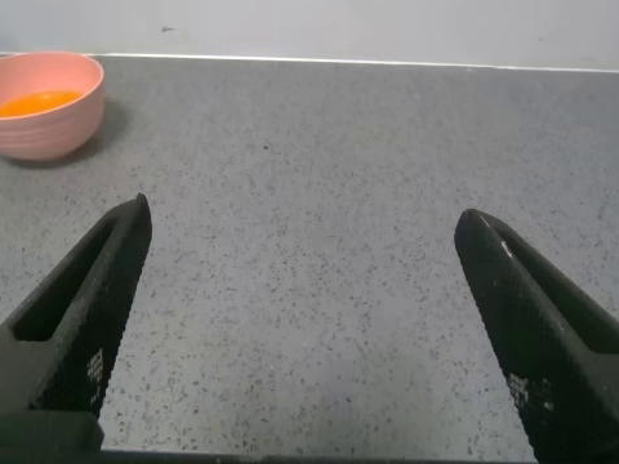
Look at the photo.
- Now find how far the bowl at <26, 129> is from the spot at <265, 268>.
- About 9.9 in
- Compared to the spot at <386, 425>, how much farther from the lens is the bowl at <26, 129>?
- About 4.0 in
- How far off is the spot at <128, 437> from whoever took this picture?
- About 9.0 in
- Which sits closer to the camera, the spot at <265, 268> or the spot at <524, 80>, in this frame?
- The spot at <265, 268>
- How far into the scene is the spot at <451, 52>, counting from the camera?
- About 24.7 in
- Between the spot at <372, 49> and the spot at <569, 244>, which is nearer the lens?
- The spot at <569, 244>
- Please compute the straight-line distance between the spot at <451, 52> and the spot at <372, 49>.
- About 4.5 in
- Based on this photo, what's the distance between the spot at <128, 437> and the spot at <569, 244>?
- About 14.6 in
